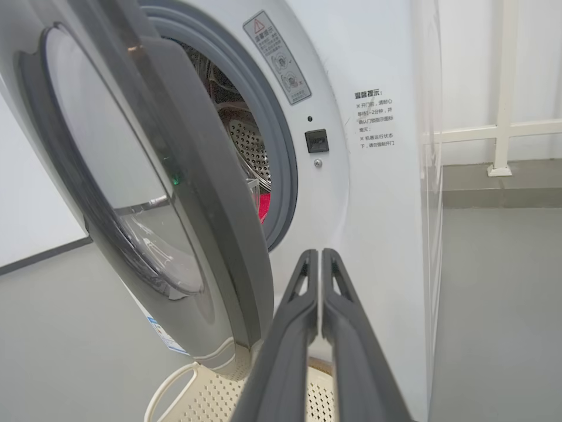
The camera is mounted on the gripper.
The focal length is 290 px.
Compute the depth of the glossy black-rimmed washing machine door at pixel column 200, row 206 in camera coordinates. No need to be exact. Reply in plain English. Approximately 0.13m.
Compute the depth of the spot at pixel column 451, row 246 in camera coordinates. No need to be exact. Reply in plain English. Approximately 0.76m.
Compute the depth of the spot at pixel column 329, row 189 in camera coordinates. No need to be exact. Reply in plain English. Approximately 0.30m.
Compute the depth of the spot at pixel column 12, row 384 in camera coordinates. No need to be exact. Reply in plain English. Approximately 0.77m.
